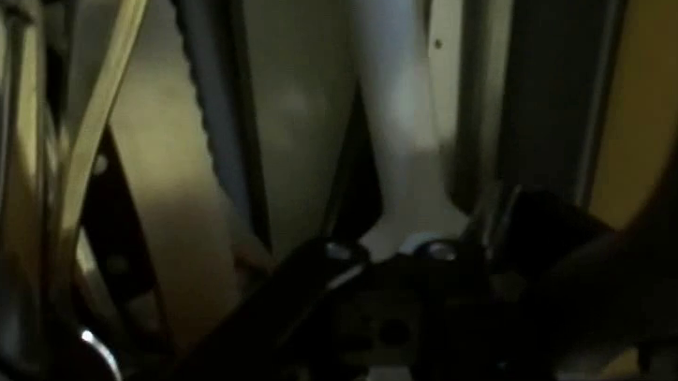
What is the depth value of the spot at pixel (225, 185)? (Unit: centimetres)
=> 22.4 centimetres
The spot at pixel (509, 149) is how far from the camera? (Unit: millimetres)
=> 235 millimetres
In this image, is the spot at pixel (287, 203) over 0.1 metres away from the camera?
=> yes
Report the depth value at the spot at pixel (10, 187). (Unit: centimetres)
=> 19.6 centimetres
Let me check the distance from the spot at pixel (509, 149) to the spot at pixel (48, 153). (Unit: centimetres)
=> 14.4 centimetres
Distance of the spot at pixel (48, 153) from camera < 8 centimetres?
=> no
